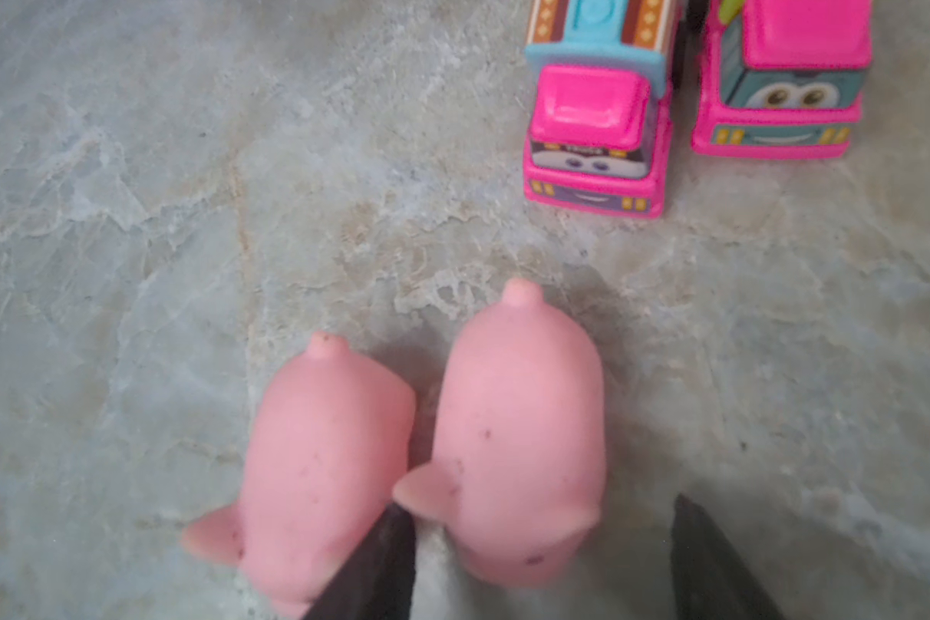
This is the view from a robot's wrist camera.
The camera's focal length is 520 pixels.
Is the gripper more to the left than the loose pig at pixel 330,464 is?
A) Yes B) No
B
